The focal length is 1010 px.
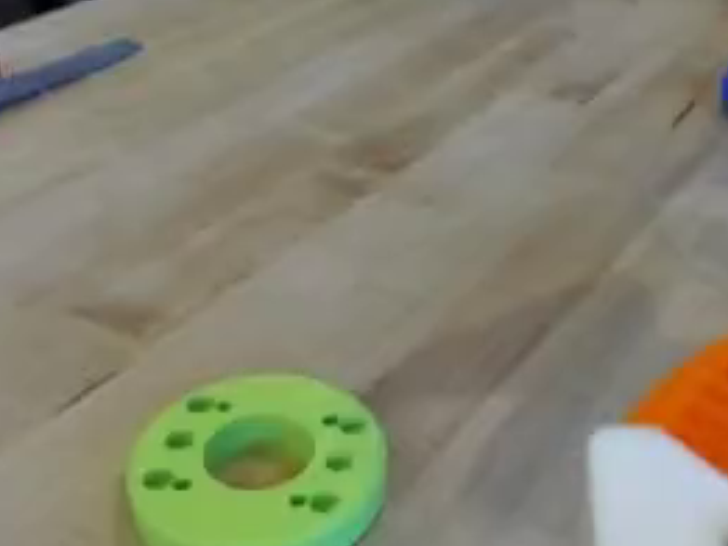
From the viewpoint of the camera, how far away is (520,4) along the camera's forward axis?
31.31 inches

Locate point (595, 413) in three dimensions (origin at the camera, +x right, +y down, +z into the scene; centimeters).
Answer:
(9.5, 5.8, 41.0)

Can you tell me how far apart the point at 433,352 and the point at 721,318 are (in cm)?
14.0

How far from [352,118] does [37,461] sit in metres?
0.30

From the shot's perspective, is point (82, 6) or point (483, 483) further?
point (82, 6)

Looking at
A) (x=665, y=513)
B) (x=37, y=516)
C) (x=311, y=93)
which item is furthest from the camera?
(x=311, y=93)

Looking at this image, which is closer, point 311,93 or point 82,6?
point 311,93

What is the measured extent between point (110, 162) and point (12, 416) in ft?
0.65

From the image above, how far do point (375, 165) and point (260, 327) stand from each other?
154 mm

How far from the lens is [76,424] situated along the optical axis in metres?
0.41

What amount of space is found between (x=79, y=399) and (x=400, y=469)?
5.22 inches

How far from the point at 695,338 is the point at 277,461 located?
0.20 metres

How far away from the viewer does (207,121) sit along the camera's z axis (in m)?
0.62

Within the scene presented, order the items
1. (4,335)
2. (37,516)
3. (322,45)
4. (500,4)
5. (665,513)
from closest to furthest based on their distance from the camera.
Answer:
(665,513) < (37,516) < (4,335) < (322,45) < (500,4)

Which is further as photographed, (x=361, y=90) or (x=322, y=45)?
(x=322, y=45)

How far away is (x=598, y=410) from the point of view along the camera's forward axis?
412 millimetres

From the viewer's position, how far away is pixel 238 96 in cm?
65.1

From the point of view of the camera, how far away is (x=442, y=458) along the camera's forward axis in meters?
0.39

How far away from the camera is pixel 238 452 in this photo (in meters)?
0.39

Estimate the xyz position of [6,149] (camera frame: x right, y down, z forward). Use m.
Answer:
(-0.190, -0.067, 0.596)

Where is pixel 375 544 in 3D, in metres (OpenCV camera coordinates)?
(0.004, 0.095, 0.359)

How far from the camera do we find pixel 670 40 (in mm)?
746

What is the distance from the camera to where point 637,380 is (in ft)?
1.41
